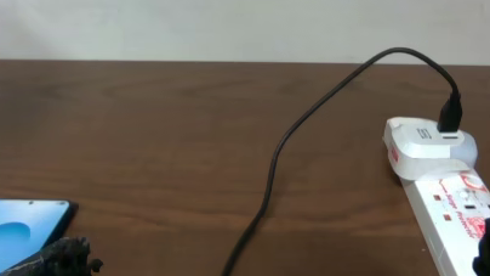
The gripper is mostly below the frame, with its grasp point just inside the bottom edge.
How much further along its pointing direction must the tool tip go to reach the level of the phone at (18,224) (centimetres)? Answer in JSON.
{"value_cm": 17.9}

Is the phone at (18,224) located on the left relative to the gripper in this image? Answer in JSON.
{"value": true}

